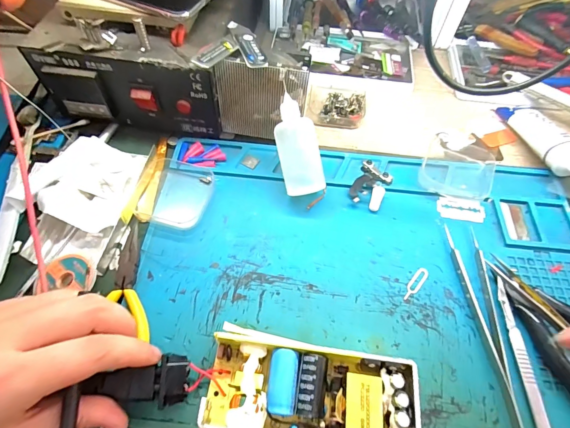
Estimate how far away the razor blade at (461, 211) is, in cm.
30.7
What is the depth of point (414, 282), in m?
0.27
